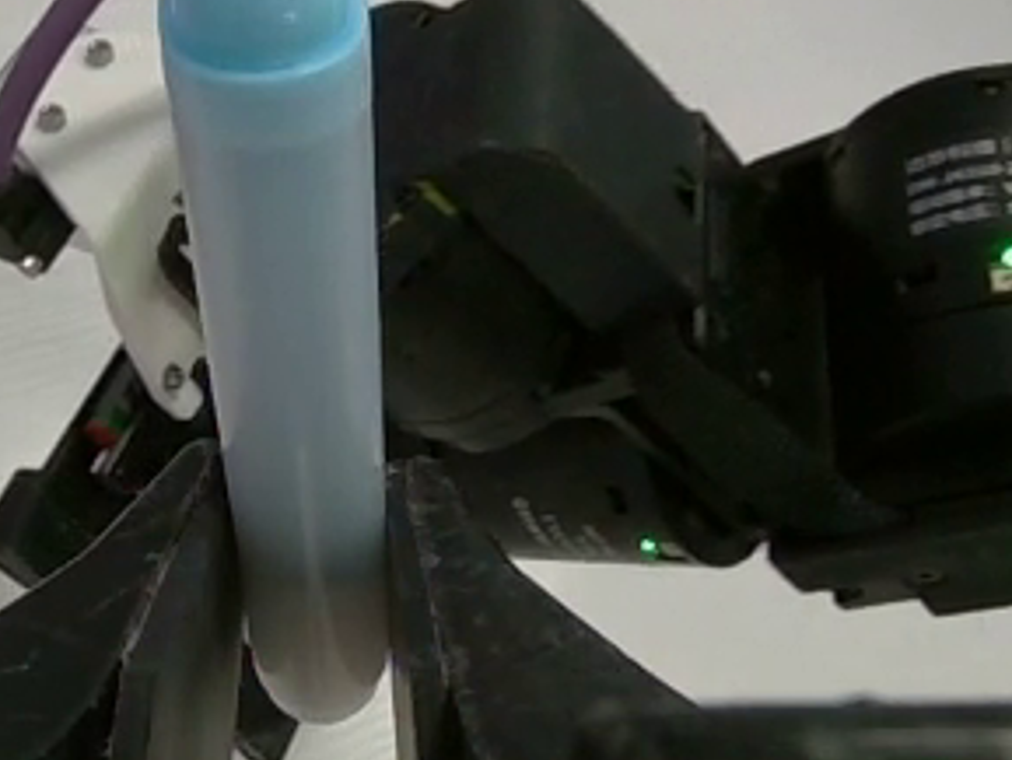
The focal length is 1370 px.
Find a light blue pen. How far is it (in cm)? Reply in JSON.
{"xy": [264, 8], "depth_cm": 8.6}
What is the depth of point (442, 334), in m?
0.21
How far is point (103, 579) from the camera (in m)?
0.10
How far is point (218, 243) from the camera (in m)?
0.10
